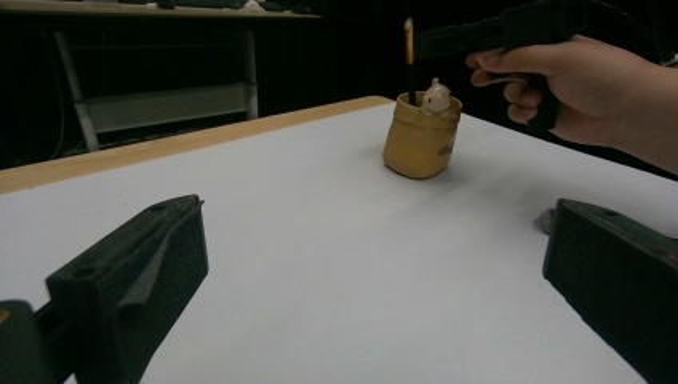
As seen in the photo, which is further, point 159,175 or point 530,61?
point 159,175

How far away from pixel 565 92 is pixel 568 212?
0.270 meters

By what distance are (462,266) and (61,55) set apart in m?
1.558

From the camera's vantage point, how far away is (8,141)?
131.1 cm

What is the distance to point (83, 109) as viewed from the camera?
4.435 ft

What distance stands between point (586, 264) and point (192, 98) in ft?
5.933

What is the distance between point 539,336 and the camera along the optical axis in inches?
8.72

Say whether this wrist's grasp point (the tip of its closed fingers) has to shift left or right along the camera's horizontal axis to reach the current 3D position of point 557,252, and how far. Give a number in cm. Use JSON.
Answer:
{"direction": "right", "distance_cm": 4.5}

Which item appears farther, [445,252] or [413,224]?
[413,224]

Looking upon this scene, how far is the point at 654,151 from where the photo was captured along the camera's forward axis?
0.278 m

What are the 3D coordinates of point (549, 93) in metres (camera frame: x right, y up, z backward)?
(0.191, 0.090, -0.314)

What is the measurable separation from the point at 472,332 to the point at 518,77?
0.242 meters

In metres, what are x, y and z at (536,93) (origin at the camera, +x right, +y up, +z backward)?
(0.182, 0.092, -0.319)

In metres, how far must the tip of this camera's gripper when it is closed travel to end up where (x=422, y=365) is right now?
0.130

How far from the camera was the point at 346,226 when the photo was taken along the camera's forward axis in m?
0.306

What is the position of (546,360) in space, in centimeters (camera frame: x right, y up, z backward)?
(12.4, -10.1, -20.7)

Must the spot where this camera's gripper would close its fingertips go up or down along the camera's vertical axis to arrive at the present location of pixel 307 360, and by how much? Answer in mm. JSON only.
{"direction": "down", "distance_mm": 87}

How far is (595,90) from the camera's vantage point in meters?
0.282

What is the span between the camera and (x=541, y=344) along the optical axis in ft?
0.711

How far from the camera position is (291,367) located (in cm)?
19.1

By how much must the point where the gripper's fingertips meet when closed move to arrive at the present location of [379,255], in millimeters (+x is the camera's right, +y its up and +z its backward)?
(22, -42, -163)

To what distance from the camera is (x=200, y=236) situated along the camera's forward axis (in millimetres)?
85

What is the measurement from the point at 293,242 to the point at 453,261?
0.425 feet

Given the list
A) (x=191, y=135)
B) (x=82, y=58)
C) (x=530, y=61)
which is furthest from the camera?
(x=82, y=58)

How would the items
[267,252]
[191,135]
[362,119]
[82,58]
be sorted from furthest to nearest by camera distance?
[82,58]
[362,119]
[191,135]
[267,252]

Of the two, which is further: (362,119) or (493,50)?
(362,119)

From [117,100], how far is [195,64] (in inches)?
14.58
